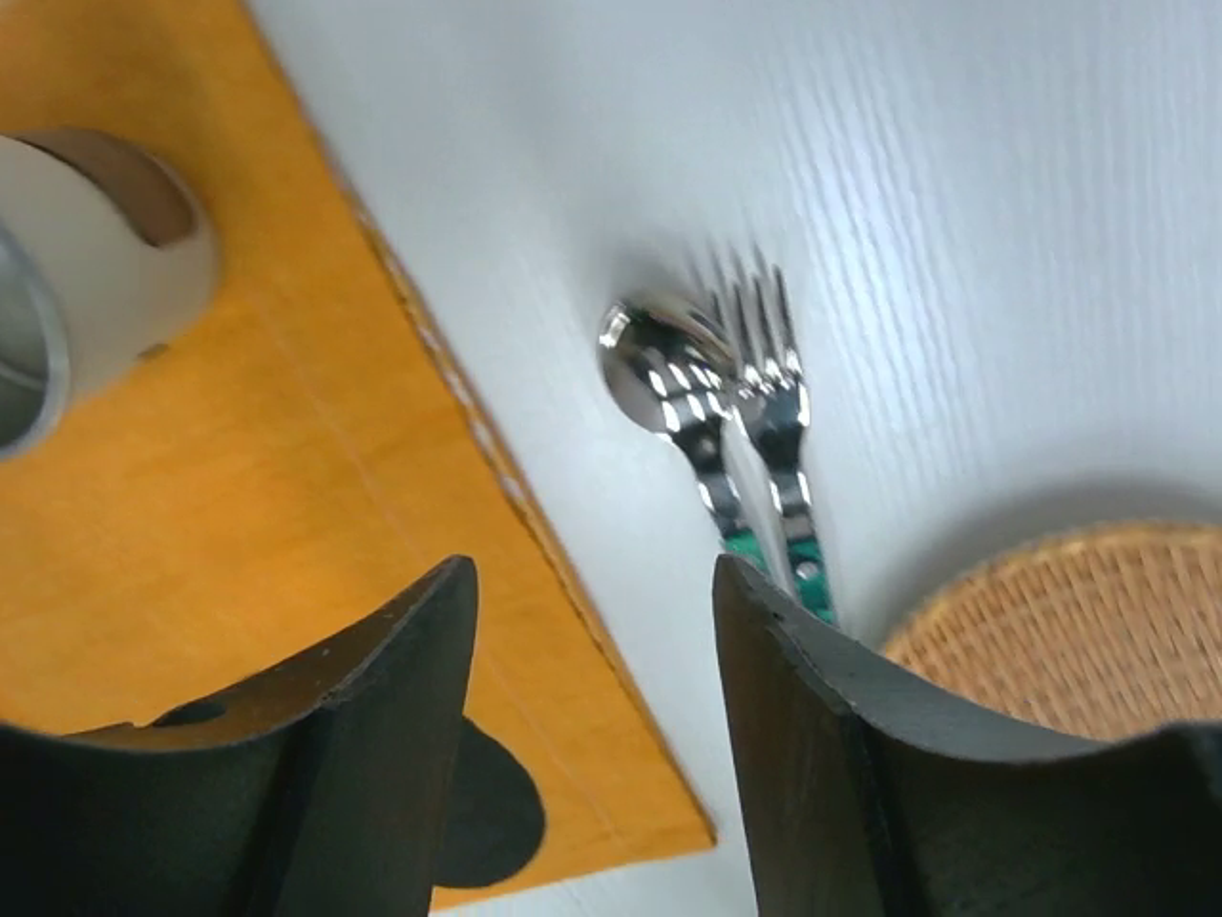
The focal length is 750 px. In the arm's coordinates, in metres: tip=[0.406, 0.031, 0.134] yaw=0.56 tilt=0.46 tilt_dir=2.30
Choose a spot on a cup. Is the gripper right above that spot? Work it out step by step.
Cup: at (107, 243)
Where the gripper would land: (621, 400)
Gap right in the image ≈ -0.130 m
Gap up in the image ≈ 0.052 m
Image right, in the arm's axes = (cos(yaw), sin(yaw)) = (cos(0.56), sin(0.56)) = (0.847, 0.531)
Image up, in the arm's axes = (-sin(yaw), cos(yaw)) = (-0.531, 0.847)
Move = gap right × image right + gap up × image up = -0.130 × (0.847, 0.531) + 0.052 × (-0.531, 0.847) = (-0.138, -0.025) m
Target = tip + move = (0.406, 0.031) + (-0.138, -0.025) = (0.268, 0.006) m
Distance to move = √((-0.138)² + (-0.025)²) = 0.140 m
Lined up (within 0.02 m)? 0.140 ≥ 0.02, so no
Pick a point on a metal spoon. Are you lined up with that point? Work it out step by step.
Metal spoon: at (669, 362)
Where the gripper would land: (621, 400)
Gap right in the image ≈ 0.015 m
Gap up in the image ≈ 0.014 m
Image right, in the arm's axes = (cos(yaw), sin(yaw)) = (cos(0.56), sin(0.56)) = (0.847, 0.531)
Image up, in the arm's axes = (-sin(yaw), cos(yaw)) = (-0.531, 0.847)
Move = gap right × image right + gap up × image up = 0.015 × (0.847, 0.531) + 0.014 × (-0.531, 0.847) = (0.005, 0.020) m
Target = tip + move = (0.406, 0.031) + (0.005, 0.020) = (0.411, 0.051) m
Distance to move = √(0.005² + 0.020²) = 0.021 m
Lined up (within 0.02 m)? 0.021 ≥ 0.02, so no
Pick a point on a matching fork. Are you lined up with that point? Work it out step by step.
Matching fork: at (753, 310)
Where the gripper would land: (621, 400)
Gap right in the image ≈ 0.041 m
Gap up in the image ≈ 0.028 m
Image right, in the arm's axes = (cos(yaw), sin(yaw)) = (cos(0.56), sin(0.56)) = (0.847, 0.531)
Image up, in the arm's axes = (-sin(yaw), cos(yaw)) = (-0.531, 0.847)
Move = gap right × image right + gap up × image up = 0.041 × (0.847, 0.531) + 0.028 × (-0.531, 0.847) = (0.020, 0.045) m
Target = tip + move = (0.406, 0.031) + (0.020, 0.045) = (0.426, 0.076) m
Distance to move = √(0.020² + 0.045²) = 0.049 m
Lined up (within 0.02 m)? 0.049 ≥ 0.02, so no
